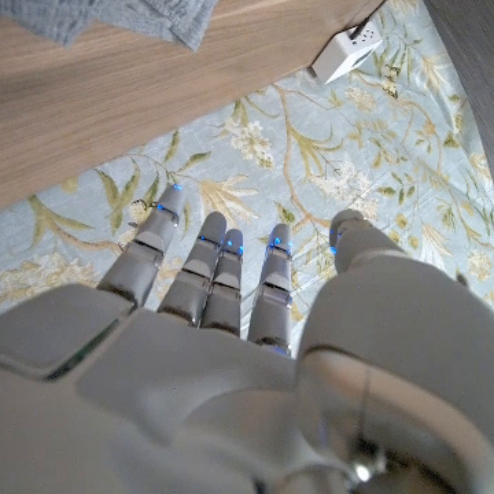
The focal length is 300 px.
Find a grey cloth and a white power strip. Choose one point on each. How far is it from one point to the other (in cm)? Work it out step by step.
Grey cloth: pixel (168, 19), depth ≈ 26.3 cm
White power strip: pixel (345, 54), depth ≈ 56.5 cm
Offset in the image plane ≈ 29.5 cm
Depth offset = 56.5 − 26.3 = 30.2 cm
Straight-line distance = √(offset in the image plane² + depth offset²) = √(29.5² + 30.2²) = 42.2 cm
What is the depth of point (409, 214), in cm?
63.0
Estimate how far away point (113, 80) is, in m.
0.284
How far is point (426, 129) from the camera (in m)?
0.739
